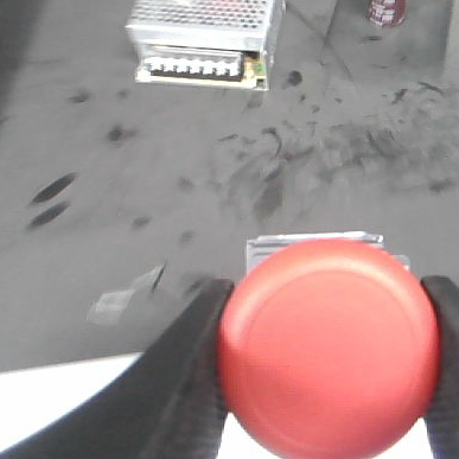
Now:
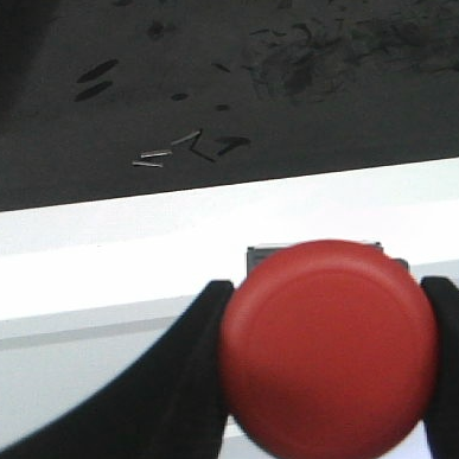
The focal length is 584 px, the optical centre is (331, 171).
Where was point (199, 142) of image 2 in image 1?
[163, 279]
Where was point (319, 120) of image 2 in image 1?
hidden
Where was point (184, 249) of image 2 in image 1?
hidden
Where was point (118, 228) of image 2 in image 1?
hidden
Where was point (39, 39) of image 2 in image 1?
out of view
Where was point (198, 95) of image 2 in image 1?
[161, 221]
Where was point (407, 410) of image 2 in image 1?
moved
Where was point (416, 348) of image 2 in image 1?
moved
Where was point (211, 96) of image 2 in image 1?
[175, 222]
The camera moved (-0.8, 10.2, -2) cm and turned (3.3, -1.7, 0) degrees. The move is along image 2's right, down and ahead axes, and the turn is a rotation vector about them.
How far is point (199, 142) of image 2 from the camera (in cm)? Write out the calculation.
Same point in image 1: (163, 279)
Lens distortion: small
Corrected for the turn = (163, 279) rotated by (-3.3, 1.7, 0) degrees = (180, 313)
Shift in y = 313 − 142 = 171 px
Pixels from centre = 313 − 171 = 142 px
Depth = (focal length × move down − pixels from centre × move ahead) ÷ shift = (584 × 10.2 − 142 × (-2)) ÷ 171 = (5956.8 − (-284)) ÷ 171 = 6240.8 ÷ 171 = 36.5 cm
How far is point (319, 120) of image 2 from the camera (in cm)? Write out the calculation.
Same point in image 1: hidden, so can't triangulate
Depth by eye ≈ 36.9 cm
